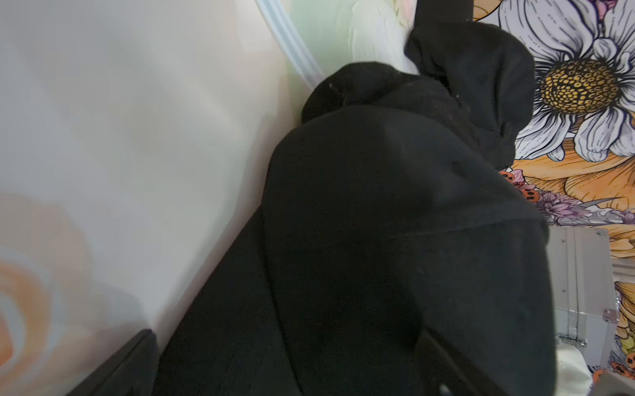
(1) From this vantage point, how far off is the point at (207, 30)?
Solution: 0.112 metres
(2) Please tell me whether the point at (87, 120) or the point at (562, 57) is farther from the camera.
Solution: the point at (562, 57)
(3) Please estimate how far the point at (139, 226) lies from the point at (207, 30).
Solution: 0.083 metres
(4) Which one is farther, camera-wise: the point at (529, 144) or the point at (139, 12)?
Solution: the point at (529, 144)
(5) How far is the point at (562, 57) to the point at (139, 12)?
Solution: 0.530 metres
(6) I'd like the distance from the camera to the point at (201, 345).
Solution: 0.097 metres
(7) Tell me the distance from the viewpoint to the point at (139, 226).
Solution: 0.091 metres
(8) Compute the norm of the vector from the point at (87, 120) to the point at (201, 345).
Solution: 0.083 metres
